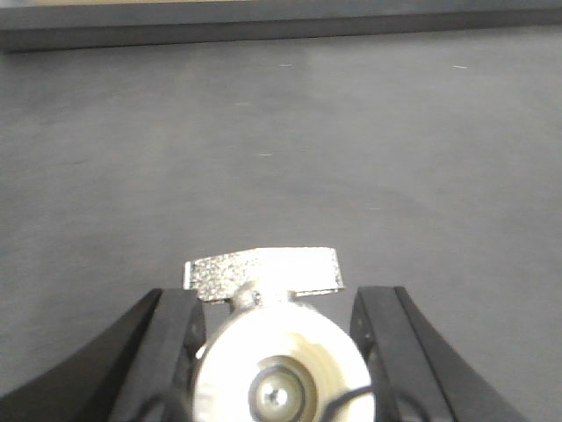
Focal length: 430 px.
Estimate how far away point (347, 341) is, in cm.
10.3
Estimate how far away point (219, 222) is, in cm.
55.0
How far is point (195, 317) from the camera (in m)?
0.11
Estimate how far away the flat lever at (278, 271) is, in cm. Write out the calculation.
Real size ≈ 5.5 cm
Edge pixels: (184, 278), (339, 268)
Size in pixels = sqrt((339 - 184)^2 + (278 - 268)^2) = 155 px
Distance from the camera = focal length * real size / size in pixels = 430 * 5.5 / 155 = 15.3 cm
